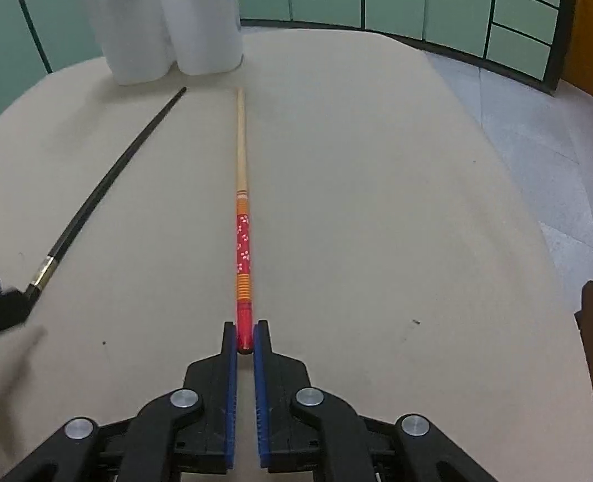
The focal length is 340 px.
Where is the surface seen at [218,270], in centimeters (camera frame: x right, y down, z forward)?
(-3.7, 1.4, 15.9)

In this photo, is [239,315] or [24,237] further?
[24,237]

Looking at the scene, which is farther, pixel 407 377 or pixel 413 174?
pixel 413 174

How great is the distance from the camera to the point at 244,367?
12.7cm

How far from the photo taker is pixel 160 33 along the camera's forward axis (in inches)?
10.56

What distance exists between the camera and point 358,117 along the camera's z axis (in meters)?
0.240

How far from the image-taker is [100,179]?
8.15 inches

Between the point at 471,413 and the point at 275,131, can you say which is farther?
the point at 275,131

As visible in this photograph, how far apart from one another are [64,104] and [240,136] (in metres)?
0.253

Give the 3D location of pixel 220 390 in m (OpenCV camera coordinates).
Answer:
(-0.020, 0.041, 0.085)

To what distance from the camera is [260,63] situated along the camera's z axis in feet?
1.021

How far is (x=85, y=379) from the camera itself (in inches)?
4.79

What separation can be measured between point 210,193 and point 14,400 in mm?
160

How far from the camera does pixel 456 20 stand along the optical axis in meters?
1.410

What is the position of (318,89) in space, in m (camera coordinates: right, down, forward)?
(0.022, -0.127, 0.268)

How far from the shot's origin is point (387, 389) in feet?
0.403

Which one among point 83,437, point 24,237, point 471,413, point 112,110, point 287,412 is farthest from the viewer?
point 112,110

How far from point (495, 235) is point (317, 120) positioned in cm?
14.5

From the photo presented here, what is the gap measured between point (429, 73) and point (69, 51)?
1504 millimetres

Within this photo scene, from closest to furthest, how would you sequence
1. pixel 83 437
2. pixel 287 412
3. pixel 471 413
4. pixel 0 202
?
1. pixel 83 437
2. pixel 287 412
3. pixel 471 413
4. pixel 0 202

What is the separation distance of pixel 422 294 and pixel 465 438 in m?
0.068

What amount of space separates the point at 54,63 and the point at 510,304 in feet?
5.360

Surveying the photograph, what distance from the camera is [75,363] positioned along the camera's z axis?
0.414 ft
